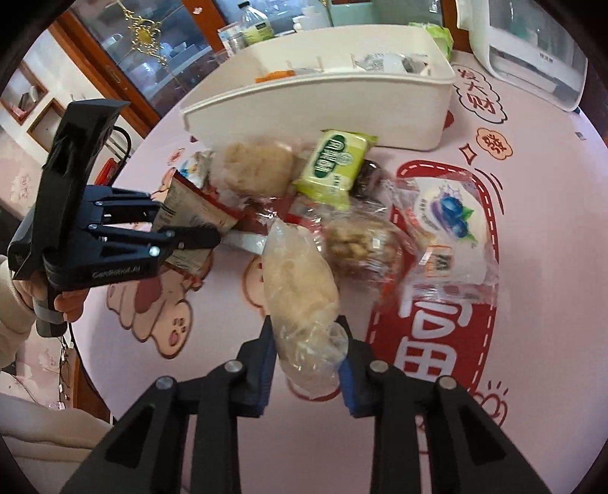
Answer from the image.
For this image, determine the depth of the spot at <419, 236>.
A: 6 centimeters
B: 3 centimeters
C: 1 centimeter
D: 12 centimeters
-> D
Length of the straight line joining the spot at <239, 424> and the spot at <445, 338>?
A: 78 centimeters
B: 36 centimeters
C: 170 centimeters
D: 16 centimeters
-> D
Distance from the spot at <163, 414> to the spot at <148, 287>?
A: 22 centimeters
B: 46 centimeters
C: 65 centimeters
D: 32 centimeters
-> A
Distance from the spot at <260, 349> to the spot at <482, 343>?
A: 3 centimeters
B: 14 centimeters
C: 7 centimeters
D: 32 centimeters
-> B
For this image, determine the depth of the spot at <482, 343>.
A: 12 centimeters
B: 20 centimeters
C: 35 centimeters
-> A
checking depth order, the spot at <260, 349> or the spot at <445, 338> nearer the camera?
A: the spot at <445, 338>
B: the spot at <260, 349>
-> B
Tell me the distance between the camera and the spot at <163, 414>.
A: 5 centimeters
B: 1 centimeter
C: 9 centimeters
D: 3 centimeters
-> A
